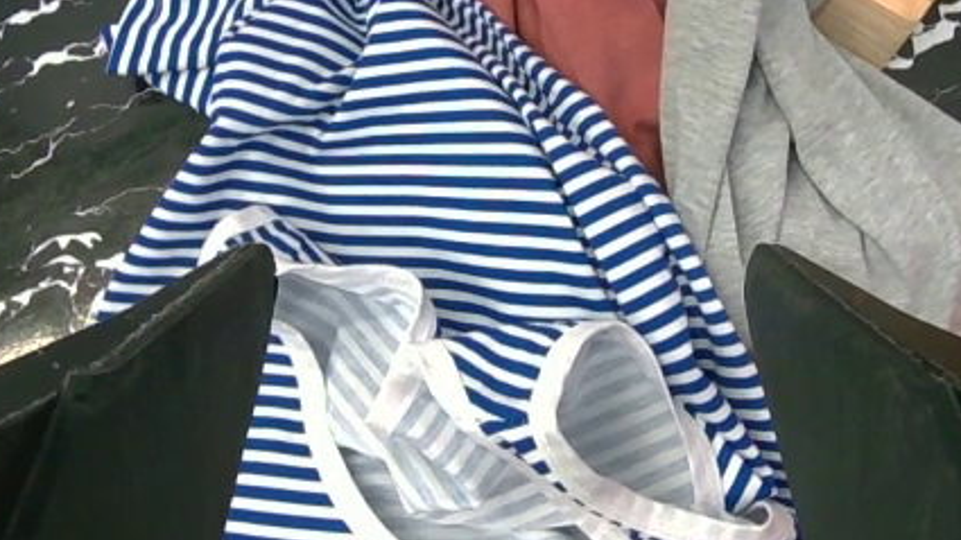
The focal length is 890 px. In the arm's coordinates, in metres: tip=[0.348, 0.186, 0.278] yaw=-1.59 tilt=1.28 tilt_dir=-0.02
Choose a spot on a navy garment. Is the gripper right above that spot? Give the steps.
Navy garment: at (512, 401)
Where the gripper would land: (512, 412)
Offset right in the image: about 0.000 m
Offset up in the image: about 0.004 m
Image right, in the arm's axes = (cos(yaw), sin(yaw)) = (cos(-1.59), sin(-1.59)) = (-0.019, -1.000)
Image up, in the arm's axes = (-sin(yaw), cos(yaw)) = (1.000, -0.019)
Move = offset right * image right + offset up * image up = 0.000 * (-0.019, -1.000) + 0.004 * (1.000, -0.019) = (0.004, 0.000) m
New position = tip + move = (0.348, 0.186) + (0.004, 0.000) = (0.352, 0.186) m
Length of the move = sqrt(0.004^2 + 0.000^2) = 0.004 m
Lined up (within 0.02 m)? 0.004 < 0.02, so yes
